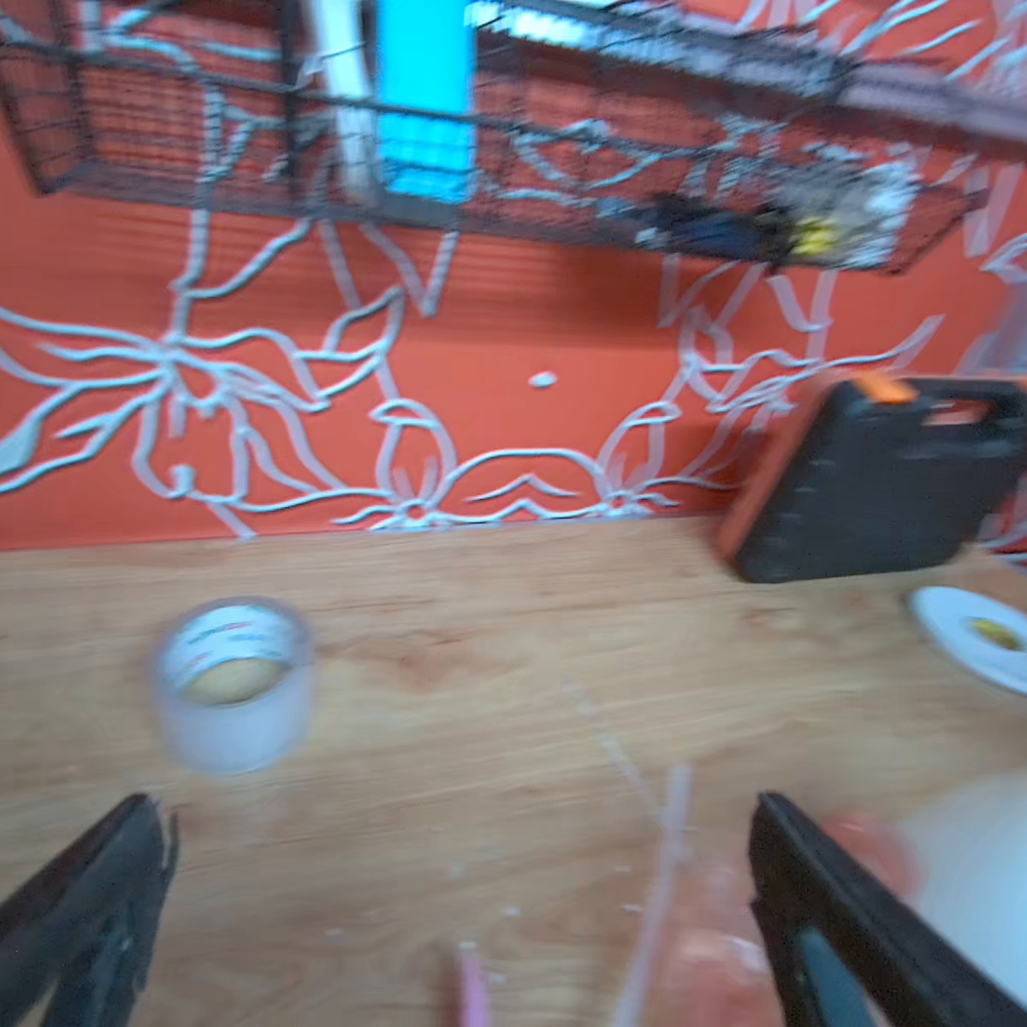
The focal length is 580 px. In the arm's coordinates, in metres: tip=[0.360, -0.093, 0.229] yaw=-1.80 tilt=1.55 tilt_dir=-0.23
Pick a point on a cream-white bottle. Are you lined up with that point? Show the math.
Cream-white bottle: pixel (1026, 872)
Going straight down, the gripper lands: below the picture
Offset right in the picture ~ 0.222 m
Offset up in the picture ~ 0.066 m
Picture right, in the arm's axes = (cos(yaw), sin(yaw)) = (cos(-1.80), sin(-1.80)) = (-0.227, -0.974)
Picture up, in the arm's axes = (-sin(yaw), cos(yaw)) = (0.974, -0.227)
Move = offset right * picture right + offset up * picture up = 0.222 * (-0.227, -0.974) + 0.066 * (0.974, -0.227) = (0.014, -0.231) m
Goal = tip + move = (0.360, -0.093) + (0.014, -0.231) = (0.374, -0.324) m
Length of the move = sqrt(0.014**2 + (-0.231)**2) = 0.231 m
Lined up (within 0.02 m)? 0.231 >= 0.02, so no
